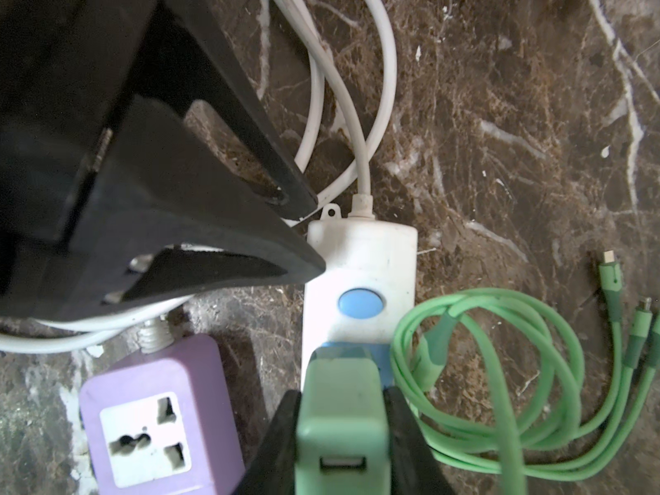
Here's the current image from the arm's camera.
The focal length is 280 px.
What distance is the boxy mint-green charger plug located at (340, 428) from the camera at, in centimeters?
about 7.2 centimeters
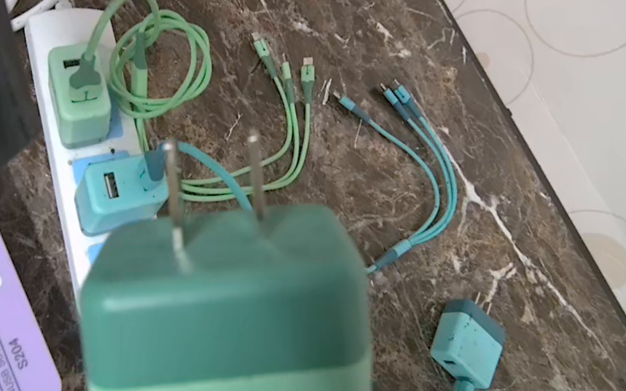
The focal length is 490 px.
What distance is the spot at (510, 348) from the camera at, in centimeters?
about 44.6 centimeters
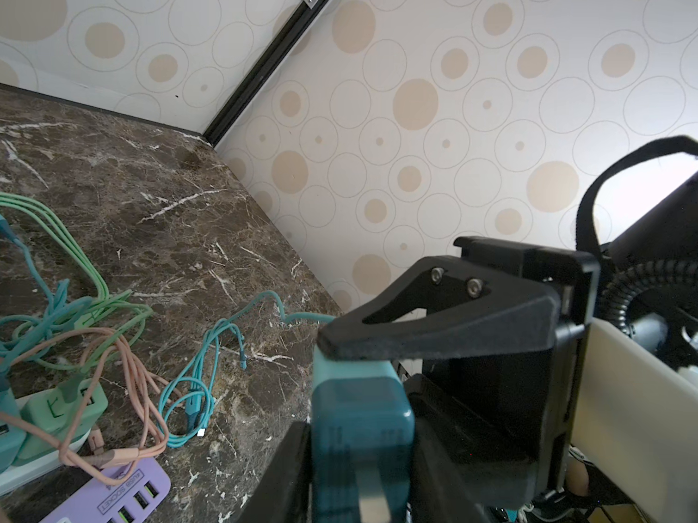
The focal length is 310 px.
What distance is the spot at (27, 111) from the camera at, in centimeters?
about 43.2 centimeters
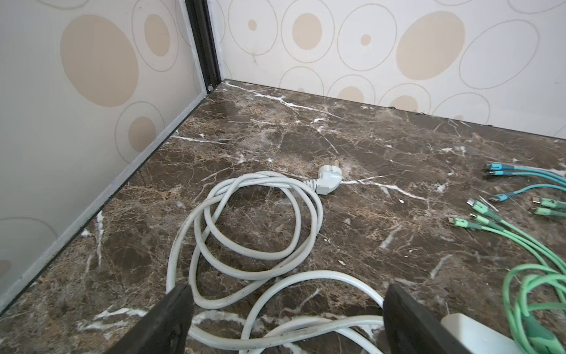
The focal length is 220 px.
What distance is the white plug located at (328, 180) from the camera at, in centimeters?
about 27.5 centimeters
